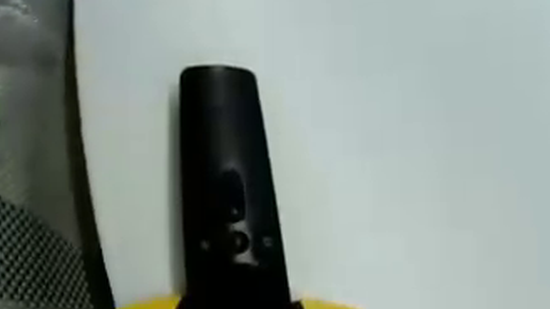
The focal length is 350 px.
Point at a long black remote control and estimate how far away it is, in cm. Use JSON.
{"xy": [238, 299], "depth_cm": 10.5}
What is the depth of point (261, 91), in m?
0.183
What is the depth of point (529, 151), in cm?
16.9
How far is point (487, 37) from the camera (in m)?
0.223
